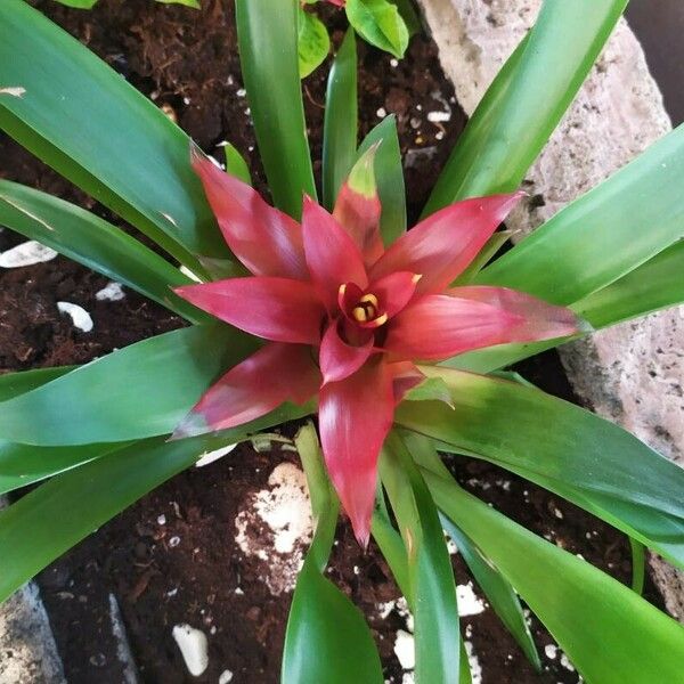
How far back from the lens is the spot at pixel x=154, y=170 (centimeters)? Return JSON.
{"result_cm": 41.4}

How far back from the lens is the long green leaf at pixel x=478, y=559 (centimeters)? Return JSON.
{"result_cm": 50.7}

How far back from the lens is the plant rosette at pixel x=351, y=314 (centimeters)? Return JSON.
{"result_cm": 40.8}

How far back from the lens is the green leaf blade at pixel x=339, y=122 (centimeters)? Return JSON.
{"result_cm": 49.3}

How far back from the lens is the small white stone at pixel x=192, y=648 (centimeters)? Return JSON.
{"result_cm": 54.2}

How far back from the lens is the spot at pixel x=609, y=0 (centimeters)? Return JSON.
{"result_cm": 41.9}

